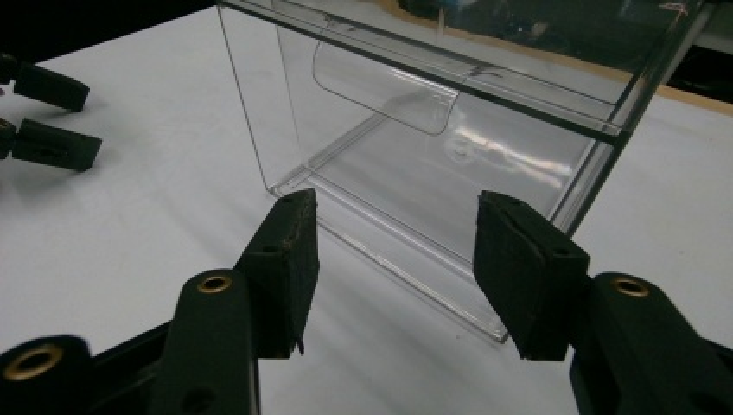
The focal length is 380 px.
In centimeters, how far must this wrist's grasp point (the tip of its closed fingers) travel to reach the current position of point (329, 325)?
8.0

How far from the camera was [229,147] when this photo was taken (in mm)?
265

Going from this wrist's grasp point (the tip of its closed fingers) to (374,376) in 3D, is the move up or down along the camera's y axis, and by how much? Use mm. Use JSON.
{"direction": "down", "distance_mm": 62}

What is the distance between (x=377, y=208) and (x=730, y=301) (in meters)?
0.180

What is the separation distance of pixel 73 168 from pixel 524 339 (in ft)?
0.907

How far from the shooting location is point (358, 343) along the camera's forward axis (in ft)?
0.548

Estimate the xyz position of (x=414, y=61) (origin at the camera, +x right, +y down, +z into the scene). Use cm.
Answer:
(1.5, -4.4, 11.2)

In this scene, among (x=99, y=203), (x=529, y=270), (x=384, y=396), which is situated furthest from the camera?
(x=99, y=203)

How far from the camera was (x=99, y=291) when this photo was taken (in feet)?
0.607

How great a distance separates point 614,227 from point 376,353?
0.155m

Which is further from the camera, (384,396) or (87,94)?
(87,94)

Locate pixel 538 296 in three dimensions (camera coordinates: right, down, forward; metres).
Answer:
(0.035, 0.018, 0.076)

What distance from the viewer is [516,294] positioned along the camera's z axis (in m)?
0.084

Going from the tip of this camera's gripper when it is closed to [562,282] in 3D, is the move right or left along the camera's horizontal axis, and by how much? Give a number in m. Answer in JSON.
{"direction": "right", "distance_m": 0.030}

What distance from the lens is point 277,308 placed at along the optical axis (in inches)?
3.00

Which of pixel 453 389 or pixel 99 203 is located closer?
pixel 453 389

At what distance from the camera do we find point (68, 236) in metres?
0.210

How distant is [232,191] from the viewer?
235 mm

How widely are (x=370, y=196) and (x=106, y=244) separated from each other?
0.149m

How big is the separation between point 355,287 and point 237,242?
2.79 inches

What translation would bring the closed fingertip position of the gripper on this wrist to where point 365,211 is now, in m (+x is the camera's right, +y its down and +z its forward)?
(-0.009, -0.006, 0.108)

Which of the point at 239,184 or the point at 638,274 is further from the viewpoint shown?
the point at 239,184

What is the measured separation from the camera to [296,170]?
0.234 meters

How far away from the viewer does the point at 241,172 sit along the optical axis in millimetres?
247

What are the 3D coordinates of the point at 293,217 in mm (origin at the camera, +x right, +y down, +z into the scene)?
(-17, 2, 90)

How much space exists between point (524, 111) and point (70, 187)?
26.9 cm

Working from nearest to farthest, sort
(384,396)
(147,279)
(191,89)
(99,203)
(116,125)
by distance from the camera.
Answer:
(384,396) < (147,279) < (99,203) < (116,125) < (191,89)
